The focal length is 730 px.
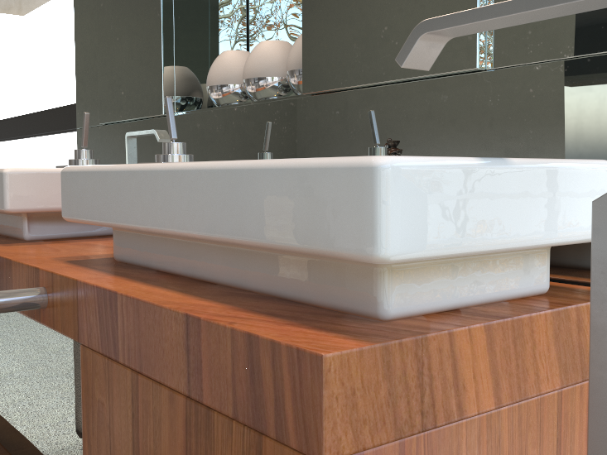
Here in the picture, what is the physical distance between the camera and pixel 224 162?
0.77 meters

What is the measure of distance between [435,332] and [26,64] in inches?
180

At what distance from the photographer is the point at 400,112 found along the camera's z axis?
112 cm

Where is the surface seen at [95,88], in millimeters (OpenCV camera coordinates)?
(-591, -397, 2104)

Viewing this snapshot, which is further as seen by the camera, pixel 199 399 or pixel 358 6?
pixel 358 6

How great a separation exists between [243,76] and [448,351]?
3.37ft

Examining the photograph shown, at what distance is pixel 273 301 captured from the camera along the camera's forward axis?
78 centimetres

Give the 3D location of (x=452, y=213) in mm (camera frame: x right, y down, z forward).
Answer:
(128, -12, 626)

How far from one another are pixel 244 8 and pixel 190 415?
4.41ft

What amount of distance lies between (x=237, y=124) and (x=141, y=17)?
0.50m

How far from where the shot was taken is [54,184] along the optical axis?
1.48 m

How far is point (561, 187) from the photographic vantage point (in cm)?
72

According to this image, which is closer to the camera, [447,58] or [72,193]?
[447,58]

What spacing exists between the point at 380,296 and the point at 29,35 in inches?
180

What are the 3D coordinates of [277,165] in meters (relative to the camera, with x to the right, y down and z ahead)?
(-0.02, -0.06, 0.69)

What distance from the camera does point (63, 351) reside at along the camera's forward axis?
1160mm

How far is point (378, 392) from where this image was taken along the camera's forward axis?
1.91 ft

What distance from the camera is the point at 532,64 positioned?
3.04 feet

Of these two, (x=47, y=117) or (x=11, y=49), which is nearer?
(x=47, y=117)

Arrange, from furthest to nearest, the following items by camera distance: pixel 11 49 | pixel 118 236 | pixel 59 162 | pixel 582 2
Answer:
1. pixel 11 49
2. pixel 59 162
3. pixel 118 236
4. pixel 582 2

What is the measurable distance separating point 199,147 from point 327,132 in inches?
18.0

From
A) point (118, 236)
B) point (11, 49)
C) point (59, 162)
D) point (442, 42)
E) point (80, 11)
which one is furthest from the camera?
point (11, 49)

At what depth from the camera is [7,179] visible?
1.43 meters
